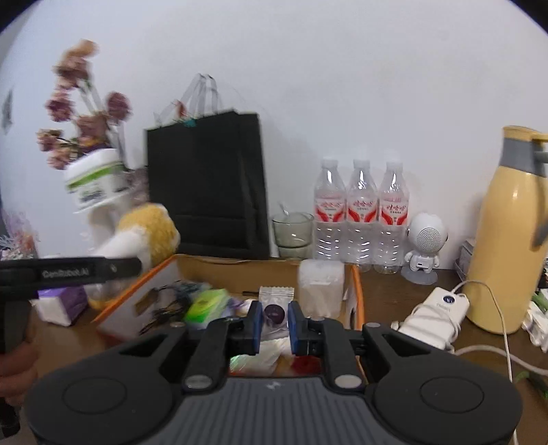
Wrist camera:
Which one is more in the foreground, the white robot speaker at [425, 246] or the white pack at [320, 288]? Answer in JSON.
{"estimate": "white pack"}
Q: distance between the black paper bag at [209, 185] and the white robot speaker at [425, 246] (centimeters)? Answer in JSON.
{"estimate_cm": 42.6}
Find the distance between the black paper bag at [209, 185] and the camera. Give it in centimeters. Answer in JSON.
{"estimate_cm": 46.3}
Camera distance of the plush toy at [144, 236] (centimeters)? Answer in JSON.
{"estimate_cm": 21.8}
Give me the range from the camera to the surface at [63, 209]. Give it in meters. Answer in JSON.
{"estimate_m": 0.868}
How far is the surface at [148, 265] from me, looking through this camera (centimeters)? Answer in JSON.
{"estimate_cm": 21.9}
